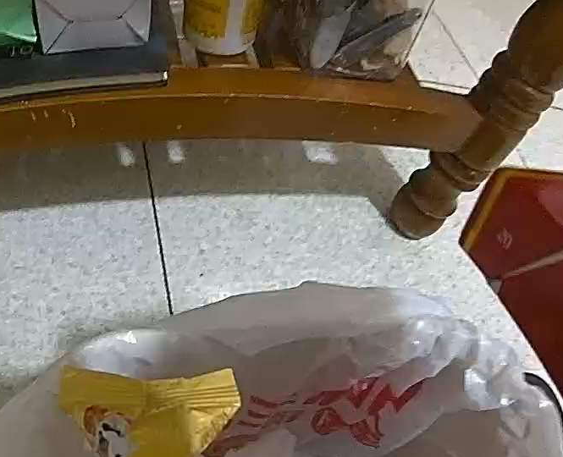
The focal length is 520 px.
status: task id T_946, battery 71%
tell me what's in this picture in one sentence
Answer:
a yellow wrapper sits at the opening of a white plastic bag with red print, on a speckled tile floor in front of a low wooden piece of furniture with things on it.
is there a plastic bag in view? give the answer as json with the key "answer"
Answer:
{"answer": "yes"}
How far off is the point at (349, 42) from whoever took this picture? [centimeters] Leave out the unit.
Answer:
34.0
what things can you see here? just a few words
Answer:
plastic bag, yellow wrapper, wooden furniture, red object, tiled floor
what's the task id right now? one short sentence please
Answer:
the task id is T_946.
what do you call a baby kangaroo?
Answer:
a joey
